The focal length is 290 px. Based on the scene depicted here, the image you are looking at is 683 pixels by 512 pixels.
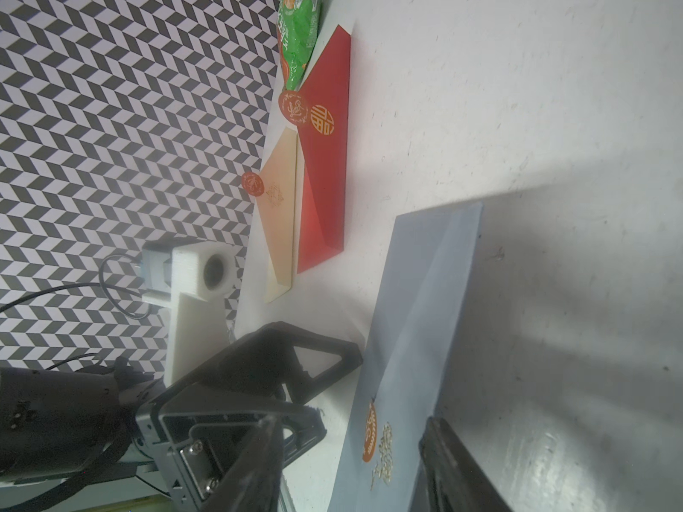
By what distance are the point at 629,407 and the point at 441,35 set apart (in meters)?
0.189

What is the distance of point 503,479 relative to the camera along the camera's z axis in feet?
0.350

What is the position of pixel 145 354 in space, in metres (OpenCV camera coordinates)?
(-0.406, 0.193, 0.579)

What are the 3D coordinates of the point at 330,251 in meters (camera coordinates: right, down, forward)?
(-0.009, -0.003, 0.254)

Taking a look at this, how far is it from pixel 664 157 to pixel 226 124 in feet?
2.148

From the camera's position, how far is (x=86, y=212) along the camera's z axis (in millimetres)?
502

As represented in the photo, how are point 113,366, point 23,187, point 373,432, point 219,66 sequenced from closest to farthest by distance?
1. point 373,432
2. point 113,366
3. point 23,187
4. point 219,66

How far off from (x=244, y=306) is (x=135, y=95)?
15.98 inches

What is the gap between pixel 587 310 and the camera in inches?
3.68

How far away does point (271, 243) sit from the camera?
37.3 centimetres

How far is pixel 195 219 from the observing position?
59.2 cm

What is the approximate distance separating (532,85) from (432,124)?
5.4cm

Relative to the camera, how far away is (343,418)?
0.660ft

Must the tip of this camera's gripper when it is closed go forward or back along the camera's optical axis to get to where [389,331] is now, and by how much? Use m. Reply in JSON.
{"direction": "forward", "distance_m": 0.068}

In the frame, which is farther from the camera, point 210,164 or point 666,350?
point 210,164

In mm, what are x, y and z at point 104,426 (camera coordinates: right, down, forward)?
(-160, 107, 186)

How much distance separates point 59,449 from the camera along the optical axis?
169mm

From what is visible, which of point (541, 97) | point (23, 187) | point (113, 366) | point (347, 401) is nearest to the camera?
point (541, 97)

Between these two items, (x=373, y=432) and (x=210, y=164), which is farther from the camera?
(x=210, y=164)

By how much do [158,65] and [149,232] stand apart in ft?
0.940

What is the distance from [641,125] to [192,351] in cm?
21.9

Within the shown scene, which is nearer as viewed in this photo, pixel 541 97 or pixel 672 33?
pixel 672 33

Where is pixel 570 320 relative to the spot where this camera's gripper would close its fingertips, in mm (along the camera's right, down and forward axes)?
(78, -34, 4)

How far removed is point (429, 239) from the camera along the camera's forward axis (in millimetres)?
143

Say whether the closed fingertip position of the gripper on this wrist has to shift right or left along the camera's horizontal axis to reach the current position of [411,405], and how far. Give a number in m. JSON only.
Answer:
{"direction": "right", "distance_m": 0.029}

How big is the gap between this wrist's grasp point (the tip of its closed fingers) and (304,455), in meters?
0.188

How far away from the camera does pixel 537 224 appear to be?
111 millimetres
